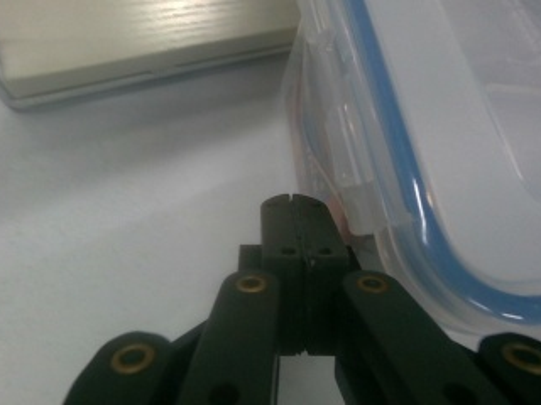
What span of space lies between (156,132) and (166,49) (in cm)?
3.5

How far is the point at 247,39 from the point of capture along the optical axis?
0.513 ft

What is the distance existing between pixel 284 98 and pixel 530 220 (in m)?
0.113

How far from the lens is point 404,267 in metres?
0.084

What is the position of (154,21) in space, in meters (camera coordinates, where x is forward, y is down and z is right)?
(0.150, -0.076, -0.048)

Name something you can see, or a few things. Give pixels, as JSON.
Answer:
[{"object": "rectangular clear container", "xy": [489, 144]}]

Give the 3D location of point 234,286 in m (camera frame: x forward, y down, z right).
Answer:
(0.071, 0.016, -0.007)

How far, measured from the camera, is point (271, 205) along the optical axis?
0.341 feet

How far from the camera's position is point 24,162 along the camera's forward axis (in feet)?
0.406

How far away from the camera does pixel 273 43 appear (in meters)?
0.162

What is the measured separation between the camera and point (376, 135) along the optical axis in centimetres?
8.4

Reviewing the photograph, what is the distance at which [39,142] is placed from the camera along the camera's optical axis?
0.128m

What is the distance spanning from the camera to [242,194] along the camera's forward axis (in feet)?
0.445

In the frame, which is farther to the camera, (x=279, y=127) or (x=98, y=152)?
(x=279, y=127)

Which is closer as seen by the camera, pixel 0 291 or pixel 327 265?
pixel 327 265

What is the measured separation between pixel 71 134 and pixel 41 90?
0.062 feet

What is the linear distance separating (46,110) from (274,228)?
0.104 m

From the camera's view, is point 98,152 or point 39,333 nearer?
point 39,333
